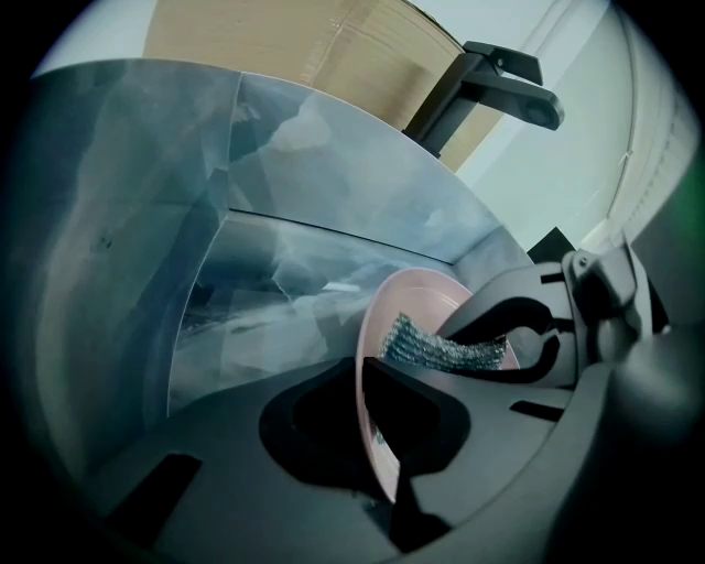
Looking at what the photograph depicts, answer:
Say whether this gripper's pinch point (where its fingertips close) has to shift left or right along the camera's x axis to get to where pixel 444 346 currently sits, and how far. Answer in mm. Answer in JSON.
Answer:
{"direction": "right", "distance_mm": 52}

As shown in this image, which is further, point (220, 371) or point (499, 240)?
point (499, 240)

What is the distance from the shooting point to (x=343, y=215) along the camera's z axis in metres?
0.18

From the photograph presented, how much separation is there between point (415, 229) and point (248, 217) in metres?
0.20

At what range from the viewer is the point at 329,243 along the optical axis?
181 mm

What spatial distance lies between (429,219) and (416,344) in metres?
0.17

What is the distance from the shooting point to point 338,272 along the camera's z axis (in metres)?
0.16

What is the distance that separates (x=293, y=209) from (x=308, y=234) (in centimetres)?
3.0

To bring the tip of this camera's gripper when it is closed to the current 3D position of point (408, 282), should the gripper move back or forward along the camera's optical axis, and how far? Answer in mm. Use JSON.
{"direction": "forward", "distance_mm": 46}

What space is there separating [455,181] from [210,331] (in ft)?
0.86

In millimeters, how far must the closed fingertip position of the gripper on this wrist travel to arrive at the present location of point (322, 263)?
93

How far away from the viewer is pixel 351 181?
0.481ft

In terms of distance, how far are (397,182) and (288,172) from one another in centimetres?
10.6

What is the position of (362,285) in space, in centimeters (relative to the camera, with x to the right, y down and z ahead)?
(0.9, 0.6, 16.7)

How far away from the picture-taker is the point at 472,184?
304mm

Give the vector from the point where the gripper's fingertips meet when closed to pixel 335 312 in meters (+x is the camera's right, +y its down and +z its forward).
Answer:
(-0.023, -0.026, 0.024)

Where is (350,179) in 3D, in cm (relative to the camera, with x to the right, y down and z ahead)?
(-0.3, -9.6, 14.4)

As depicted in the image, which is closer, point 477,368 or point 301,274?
point 477,368

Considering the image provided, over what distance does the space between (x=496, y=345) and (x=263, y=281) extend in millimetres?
183

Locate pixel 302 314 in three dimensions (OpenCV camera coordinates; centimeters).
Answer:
(-3.9, 2.6, 11.9)

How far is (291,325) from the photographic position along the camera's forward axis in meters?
0.11

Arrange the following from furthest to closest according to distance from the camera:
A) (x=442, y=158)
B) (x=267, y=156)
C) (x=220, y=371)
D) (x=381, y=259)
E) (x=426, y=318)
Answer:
1. (x=442, y=158)
2. (x=381, y=259)
3. (x=426, y=318)
4. (x=267, y=156)
5. (x=220, y=371)

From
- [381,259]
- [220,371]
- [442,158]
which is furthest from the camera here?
[442,158]

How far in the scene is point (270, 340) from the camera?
0.10m

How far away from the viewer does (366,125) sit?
10.5cm

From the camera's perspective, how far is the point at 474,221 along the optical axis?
0.22m

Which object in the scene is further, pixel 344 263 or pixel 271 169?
pixel 344 263
